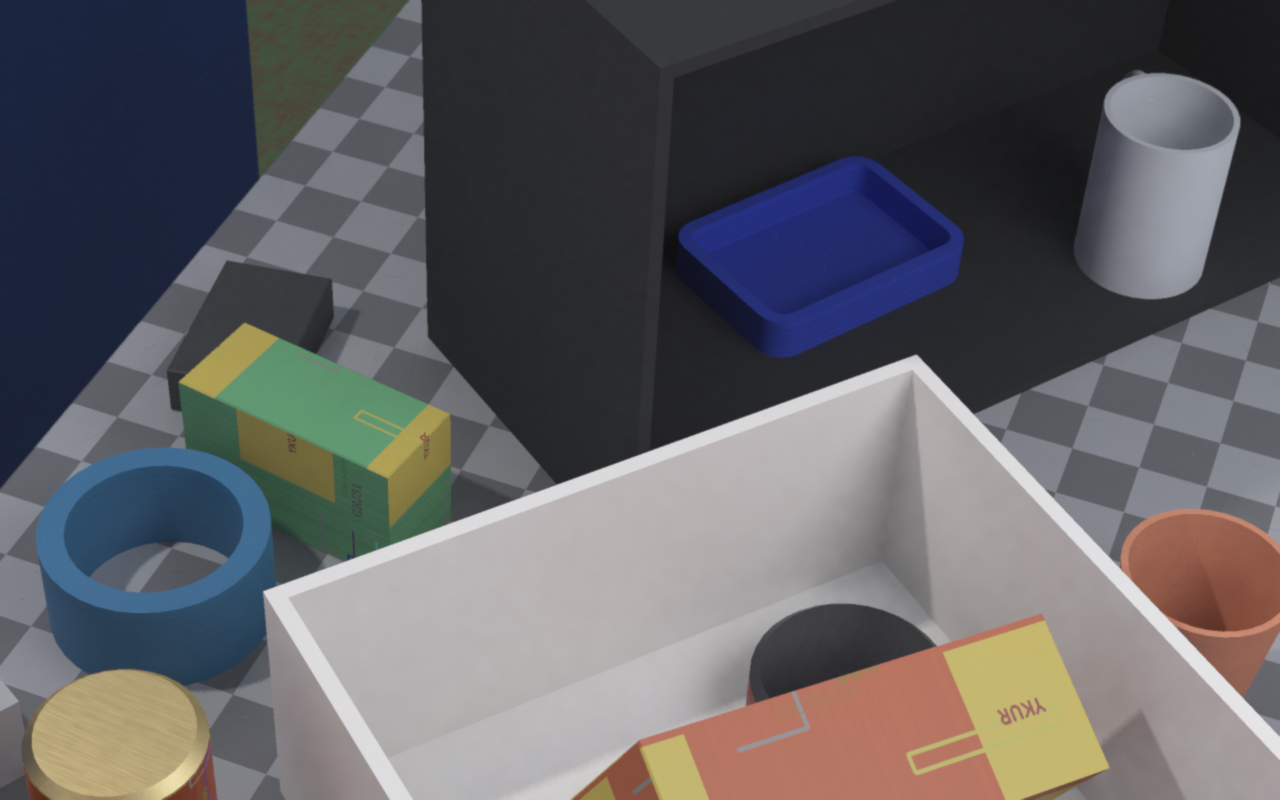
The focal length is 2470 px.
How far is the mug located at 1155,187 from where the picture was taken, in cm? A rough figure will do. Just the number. 122
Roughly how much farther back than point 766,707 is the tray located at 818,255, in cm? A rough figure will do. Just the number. 39
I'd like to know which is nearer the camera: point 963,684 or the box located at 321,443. point 963,684
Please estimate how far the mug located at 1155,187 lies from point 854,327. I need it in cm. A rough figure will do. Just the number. 16
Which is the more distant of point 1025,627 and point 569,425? point 569,425
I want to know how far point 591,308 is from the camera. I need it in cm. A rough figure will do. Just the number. 106
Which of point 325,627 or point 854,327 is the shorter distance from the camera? point 325,627
